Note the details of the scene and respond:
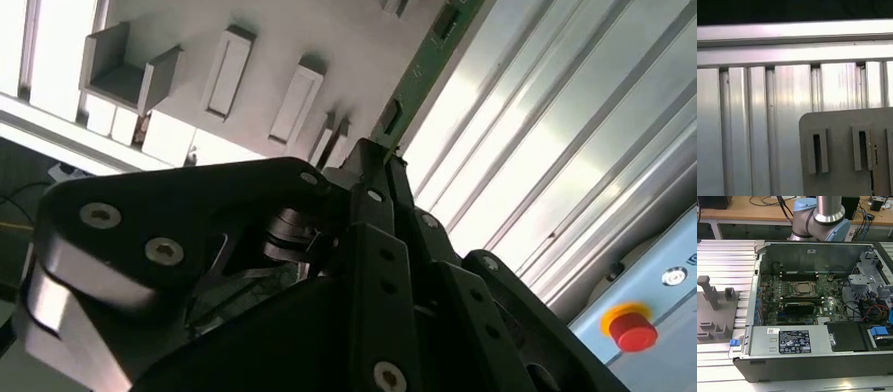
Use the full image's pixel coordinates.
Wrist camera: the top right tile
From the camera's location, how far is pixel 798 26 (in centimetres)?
31.4

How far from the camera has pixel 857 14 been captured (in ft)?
3.817

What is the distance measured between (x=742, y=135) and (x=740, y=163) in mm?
24

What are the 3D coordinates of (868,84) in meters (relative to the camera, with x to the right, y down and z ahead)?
(0.064, -0.012, 0.300)

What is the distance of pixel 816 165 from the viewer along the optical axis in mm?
276

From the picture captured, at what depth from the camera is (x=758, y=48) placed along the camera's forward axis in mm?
320

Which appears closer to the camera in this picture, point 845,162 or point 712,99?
point 845,162

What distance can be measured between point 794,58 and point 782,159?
89 mm

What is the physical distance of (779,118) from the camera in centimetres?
30.9

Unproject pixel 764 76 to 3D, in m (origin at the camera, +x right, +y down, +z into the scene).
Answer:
(-0.025, -0.018, 0.316)

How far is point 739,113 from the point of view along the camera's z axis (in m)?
0.315

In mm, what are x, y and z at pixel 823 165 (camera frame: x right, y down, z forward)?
(23, 53, 269)

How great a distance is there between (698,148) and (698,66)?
72 mm

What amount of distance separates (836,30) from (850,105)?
67mm

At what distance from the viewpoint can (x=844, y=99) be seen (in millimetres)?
302

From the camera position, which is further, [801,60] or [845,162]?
[801,60]

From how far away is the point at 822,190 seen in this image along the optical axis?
288 millimetres

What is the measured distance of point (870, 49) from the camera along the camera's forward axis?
0.304 m

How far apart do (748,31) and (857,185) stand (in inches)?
6.46
